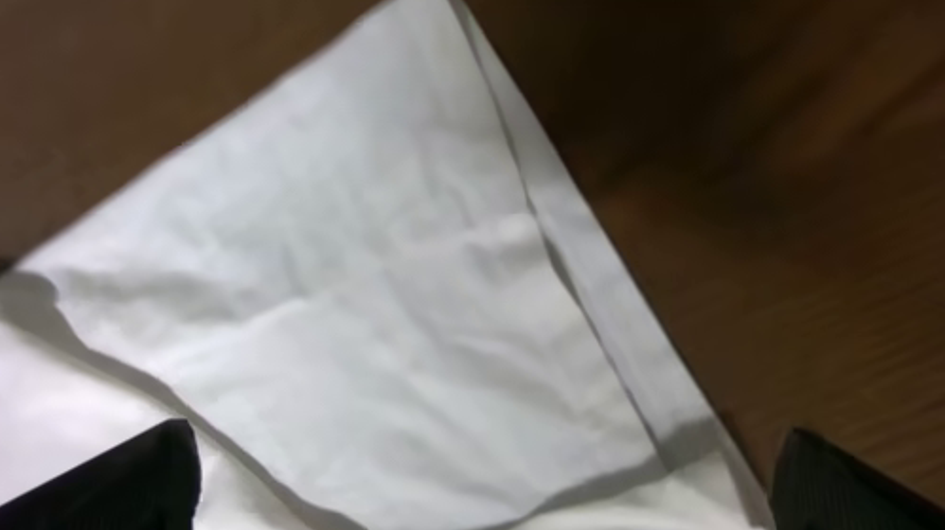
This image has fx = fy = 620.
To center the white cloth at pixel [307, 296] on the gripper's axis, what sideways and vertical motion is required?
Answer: Left: 7.6cm; down: 5.5cm.
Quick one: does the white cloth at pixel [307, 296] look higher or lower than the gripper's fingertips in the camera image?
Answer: Higher.
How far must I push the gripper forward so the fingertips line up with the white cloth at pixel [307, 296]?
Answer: 15.5cm.
